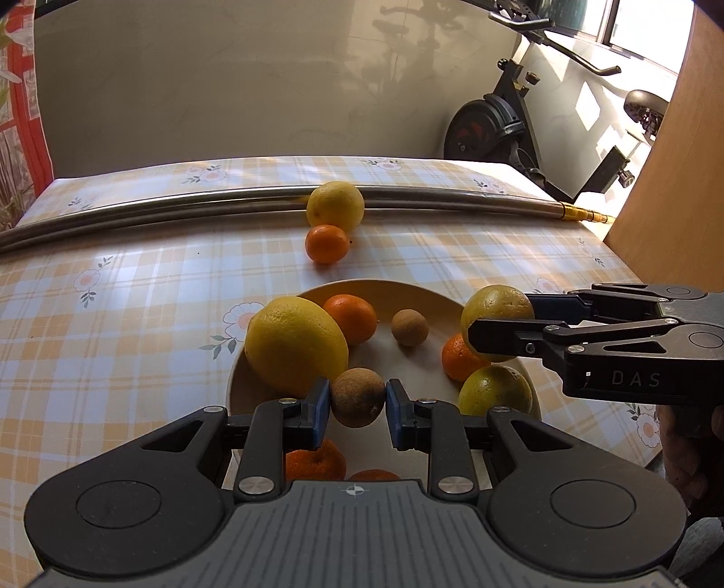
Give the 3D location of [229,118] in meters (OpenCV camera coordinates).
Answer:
(-0.535, -0.791, 1.202)

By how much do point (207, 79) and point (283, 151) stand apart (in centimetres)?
49.4

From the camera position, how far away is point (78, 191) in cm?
36.3

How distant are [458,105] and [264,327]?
5.512ft

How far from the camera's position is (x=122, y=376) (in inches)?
7.72

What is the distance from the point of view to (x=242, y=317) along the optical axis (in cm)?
25.3

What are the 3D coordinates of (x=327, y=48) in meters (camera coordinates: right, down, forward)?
(-0.119, -1.056, 1.091)

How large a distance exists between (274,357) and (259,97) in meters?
1.389

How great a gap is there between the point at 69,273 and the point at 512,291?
38.7cm

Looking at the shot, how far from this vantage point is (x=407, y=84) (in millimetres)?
1285

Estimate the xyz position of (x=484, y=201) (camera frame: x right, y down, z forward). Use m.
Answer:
(0.174, -0.141, 0.422)

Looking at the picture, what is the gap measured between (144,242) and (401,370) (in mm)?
282

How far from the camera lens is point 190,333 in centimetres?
23.3

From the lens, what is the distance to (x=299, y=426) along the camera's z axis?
100 mm

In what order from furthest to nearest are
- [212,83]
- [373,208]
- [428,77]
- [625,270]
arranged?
[428,77]
[212,83]
[625,270]
[373,208]

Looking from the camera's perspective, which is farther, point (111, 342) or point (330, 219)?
point (330, 219)

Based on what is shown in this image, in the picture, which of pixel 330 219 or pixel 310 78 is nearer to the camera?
pixel 330 219

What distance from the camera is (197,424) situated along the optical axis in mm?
82

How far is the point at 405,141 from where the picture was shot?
59.12 inches

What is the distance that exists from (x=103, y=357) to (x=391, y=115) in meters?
1.539

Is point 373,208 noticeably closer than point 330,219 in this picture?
No

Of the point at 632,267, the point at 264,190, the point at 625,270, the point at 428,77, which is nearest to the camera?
the point at 264,190

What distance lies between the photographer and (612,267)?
41.0cm
